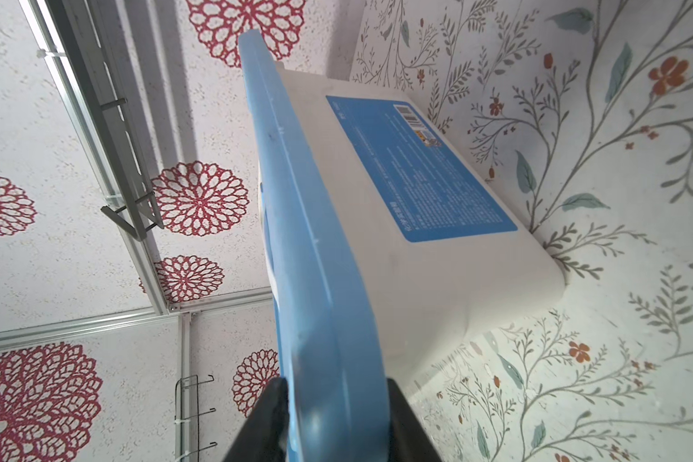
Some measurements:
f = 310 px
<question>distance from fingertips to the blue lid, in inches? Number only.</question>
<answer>1.0</answer>
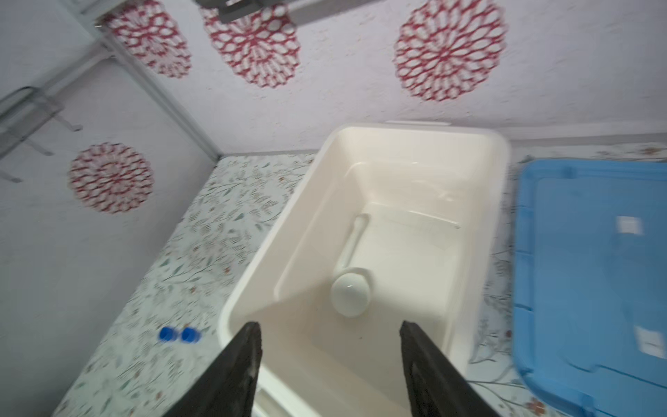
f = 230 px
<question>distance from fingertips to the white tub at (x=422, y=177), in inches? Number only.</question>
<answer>12.5</answer>
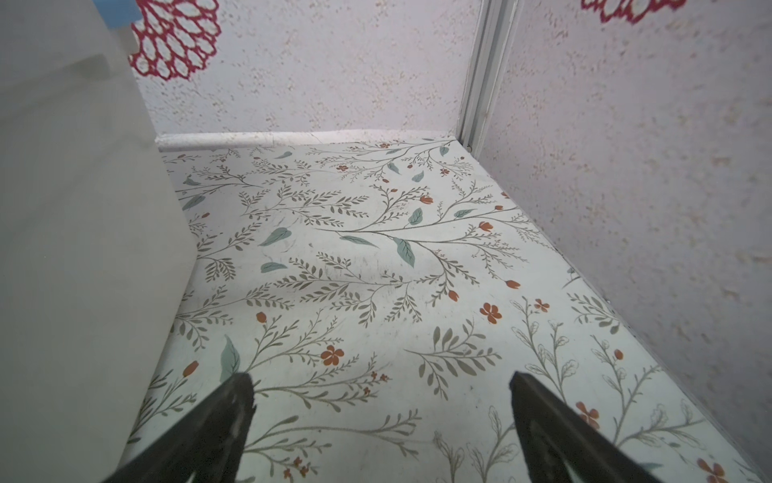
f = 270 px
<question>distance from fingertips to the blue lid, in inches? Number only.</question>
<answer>8.0</answer>
